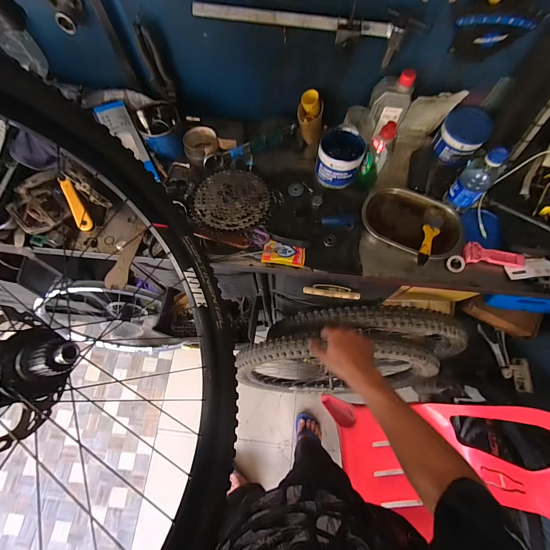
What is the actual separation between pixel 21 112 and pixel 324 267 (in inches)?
21.55

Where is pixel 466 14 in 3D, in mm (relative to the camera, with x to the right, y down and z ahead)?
(337, -458, 517)

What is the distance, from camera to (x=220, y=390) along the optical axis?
550 millimetres

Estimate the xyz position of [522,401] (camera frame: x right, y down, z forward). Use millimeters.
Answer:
(891, 454, 1062)

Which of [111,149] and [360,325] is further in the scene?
[360,325]

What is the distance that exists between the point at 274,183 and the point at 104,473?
138.8 cm

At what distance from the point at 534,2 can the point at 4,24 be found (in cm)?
96.7

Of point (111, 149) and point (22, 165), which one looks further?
point (22, 165)

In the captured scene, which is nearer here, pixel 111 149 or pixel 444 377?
pixel 111 149

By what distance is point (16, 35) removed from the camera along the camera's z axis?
1.997 feet

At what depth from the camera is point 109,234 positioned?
686 mm

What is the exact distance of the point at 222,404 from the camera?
54.3cm

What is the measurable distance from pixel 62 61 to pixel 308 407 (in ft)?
4.62

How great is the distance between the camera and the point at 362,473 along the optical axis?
88.0cm

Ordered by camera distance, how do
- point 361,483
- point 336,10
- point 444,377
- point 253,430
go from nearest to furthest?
point 336,10 < point 361,483 < point 444,377 < point 253,430

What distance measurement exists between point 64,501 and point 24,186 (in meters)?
1.30

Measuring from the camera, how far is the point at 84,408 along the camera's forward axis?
130.5cm

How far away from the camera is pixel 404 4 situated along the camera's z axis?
1.686 feet

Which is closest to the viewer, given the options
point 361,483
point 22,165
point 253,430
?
point 22,165

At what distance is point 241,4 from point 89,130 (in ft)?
1.20

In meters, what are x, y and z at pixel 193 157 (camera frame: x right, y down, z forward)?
(-0.202, -0.292, 0.730)

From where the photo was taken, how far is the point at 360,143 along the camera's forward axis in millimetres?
673

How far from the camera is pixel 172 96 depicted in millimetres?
725
